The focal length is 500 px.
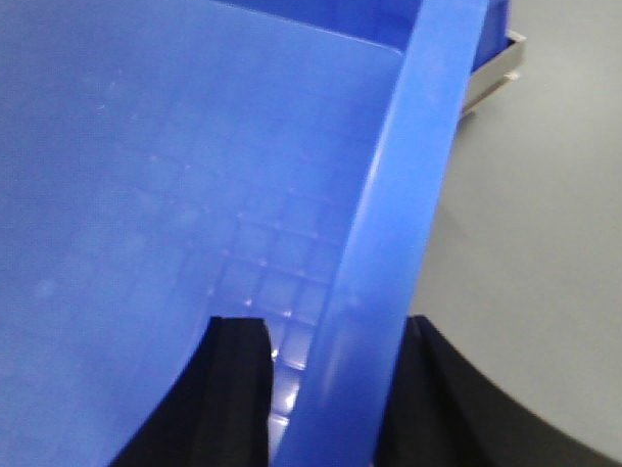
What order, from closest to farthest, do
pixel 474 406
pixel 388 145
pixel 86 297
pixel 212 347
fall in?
pixel 474 406 → pixel 212 347 → pixel 388 145 → pixel 86 297

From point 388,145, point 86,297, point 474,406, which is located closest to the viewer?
point 474,406

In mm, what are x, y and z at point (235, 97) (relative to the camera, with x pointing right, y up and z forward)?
(-44, 79, 290)

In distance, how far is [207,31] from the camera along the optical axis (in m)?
0.30

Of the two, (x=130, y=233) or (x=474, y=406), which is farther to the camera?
(x=130, y=233)

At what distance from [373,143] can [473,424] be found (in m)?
0.23

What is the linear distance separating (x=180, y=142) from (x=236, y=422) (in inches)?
8.94

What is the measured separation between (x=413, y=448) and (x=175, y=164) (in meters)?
0.23

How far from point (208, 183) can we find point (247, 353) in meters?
0.19

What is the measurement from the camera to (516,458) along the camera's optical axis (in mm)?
64

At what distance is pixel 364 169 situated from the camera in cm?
28.1

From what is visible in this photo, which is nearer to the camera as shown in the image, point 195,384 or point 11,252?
point 195,384

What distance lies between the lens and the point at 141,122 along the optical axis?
284mm

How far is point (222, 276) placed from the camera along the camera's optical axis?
0.841 feet

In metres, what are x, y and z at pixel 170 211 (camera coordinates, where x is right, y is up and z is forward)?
(-0.073, 0.012, 0.262)

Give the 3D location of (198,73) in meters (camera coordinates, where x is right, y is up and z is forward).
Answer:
(-0.066, 0.095, 0.294)

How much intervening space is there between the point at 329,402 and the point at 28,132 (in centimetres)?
26.7

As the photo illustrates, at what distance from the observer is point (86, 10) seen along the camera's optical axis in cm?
30.6

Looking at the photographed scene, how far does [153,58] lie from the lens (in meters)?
0.30

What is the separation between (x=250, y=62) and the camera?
0.965 ft

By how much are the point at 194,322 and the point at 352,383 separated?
0.17 m

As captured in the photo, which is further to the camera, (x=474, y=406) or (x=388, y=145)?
(x=388, y=145)

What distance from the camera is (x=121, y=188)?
27.1 centimetres
